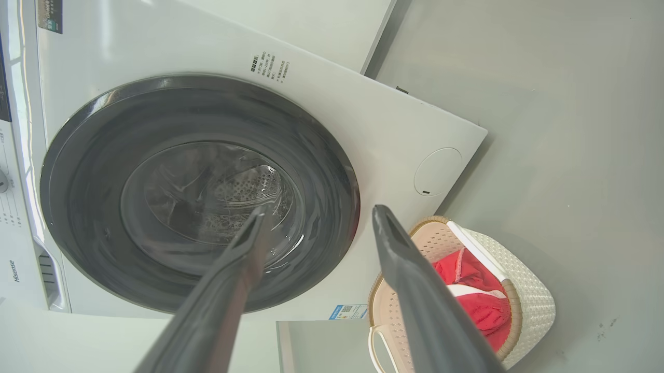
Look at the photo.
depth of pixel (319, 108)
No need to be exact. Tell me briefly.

Approximately 0.40 m.

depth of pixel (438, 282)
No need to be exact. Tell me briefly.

Approximately 0.07 m.

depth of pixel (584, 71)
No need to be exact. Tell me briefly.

Approximately 0.40 m.

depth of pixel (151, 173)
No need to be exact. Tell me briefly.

Approximately 0.40 m.

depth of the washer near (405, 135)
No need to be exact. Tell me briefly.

Approximately 0.46 m.

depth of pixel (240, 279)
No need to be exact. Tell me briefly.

Approximately 0.08 m.

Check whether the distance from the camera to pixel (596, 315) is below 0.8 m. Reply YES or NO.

YES

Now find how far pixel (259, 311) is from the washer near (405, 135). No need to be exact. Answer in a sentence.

I get 0.52 m.

